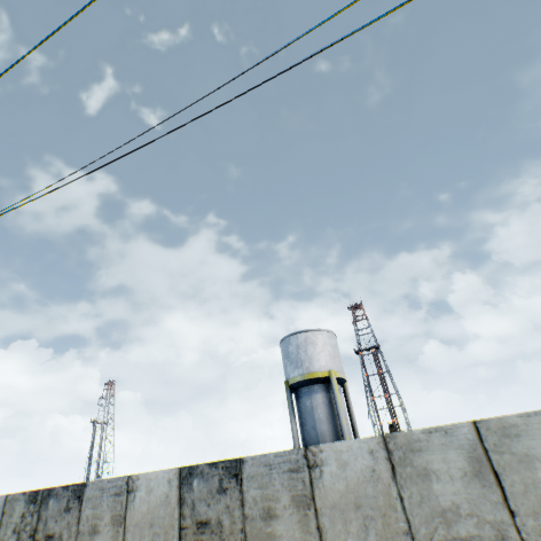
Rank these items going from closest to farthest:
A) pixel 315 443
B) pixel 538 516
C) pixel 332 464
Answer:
pixel 538 516 → pixel 332 464 → pixel 315 443

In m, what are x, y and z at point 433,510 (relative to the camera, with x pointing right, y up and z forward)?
(2.04, -3.10, 5.15)

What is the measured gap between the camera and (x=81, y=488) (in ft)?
24.7

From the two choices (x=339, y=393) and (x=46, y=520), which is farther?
(x=339, y=393)

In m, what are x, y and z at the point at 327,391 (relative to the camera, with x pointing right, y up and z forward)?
(3.41, -7.90, 24.59)

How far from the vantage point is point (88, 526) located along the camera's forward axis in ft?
23.3

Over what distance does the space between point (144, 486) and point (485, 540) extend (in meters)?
5.41

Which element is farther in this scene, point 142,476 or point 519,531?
point 142,476

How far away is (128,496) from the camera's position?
702 cm

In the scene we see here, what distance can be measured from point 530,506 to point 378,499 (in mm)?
1725

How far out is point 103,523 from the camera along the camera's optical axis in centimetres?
701

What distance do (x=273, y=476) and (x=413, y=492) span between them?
2054 millimetres

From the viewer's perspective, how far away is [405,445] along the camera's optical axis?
5564 millimetres

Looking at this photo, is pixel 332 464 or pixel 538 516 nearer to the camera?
pixel 538 516

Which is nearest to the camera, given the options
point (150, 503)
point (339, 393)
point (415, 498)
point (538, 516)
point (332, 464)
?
point (538, 516)

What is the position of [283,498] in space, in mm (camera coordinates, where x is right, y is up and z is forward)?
(143, -3513, 5923)

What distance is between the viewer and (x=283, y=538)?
5703 mm

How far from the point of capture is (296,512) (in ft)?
18.9

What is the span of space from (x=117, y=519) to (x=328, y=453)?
4.26 meters

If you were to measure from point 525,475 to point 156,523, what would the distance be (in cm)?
569

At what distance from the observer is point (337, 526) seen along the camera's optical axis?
216 inches

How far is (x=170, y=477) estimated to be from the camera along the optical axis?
22.4ft

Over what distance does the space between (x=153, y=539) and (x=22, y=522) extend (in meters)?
3.63
